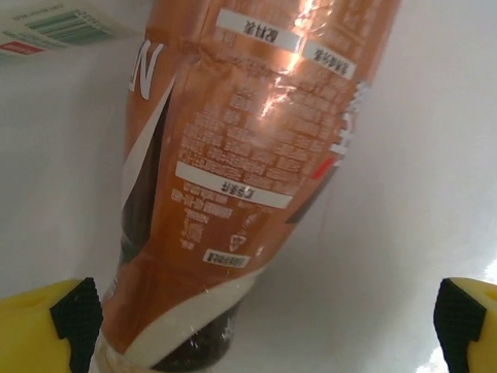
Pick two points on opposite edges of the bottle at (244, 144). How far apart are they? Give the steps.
Actual size ≈ 5.0 cm
Edge pixels: (128, 104), (332, 174)
Size in pixels = √((332 - 128)² + (174 - 104)²) = 216 px
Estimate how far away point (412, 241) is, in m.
0.128
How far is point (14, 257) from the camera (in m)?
0.139
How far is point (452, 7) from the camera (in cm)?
13.1
